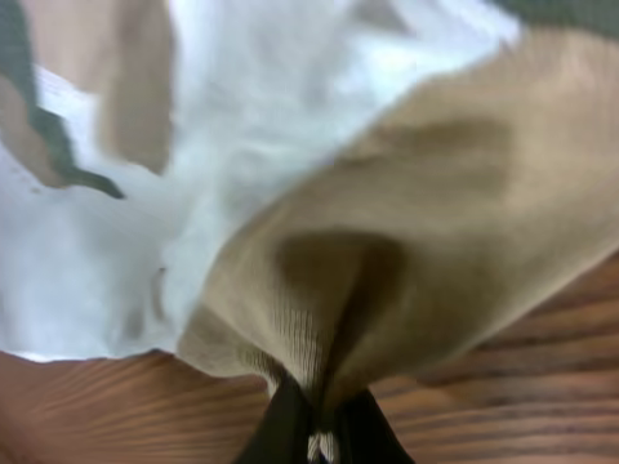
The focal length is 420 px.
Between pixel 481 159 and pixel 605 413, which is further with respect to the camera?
pixel 605 413

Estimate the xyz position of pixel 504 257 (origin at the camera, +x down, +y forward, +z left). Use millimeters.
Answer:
(5, 77, -37)

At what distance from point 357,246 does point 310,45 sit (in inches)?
1.66

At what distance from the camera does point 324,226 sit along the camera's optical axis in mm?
94

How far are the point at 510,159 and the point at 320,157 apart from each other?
3.5 cm

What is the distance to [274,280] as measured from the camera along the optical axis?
4.38 inches

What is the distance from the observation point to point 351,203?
8.7cm

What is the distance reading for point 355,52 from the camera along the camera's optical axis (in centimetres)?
6.8

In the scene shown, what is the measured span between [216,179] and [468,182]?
0.197 ft

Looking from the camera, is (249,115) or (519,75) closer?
(519,75)

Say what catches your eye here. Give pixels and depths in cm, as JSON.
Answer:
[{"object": "tan ribbed cuff", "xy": [437, 219], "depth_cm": 8.0}]

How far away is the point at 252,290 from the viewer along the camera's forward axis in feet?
0.39

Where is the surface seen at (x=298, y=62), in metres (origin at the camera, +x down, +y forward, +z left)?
(-0.030, 0.074, 0.002)

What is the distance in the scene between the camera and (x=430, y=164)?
74 mm

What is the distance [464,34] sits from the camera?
0.195 feet

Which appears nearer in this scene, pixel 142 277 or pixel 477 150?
pixel 477 150

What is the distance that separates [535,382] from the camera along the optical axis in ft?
0.31

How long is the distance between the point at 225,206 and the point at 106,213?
0.185 feet
